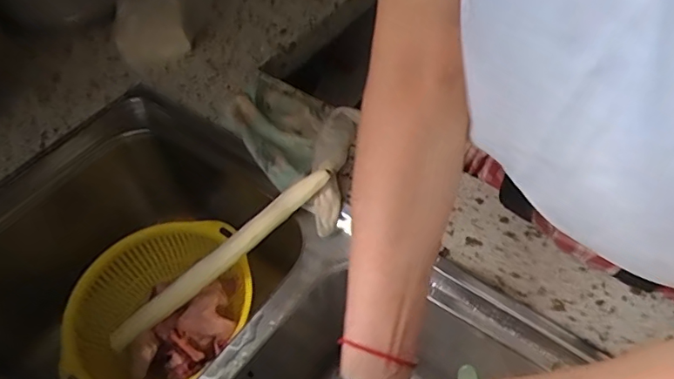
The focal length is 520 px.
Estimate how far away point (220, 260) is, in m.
0.566
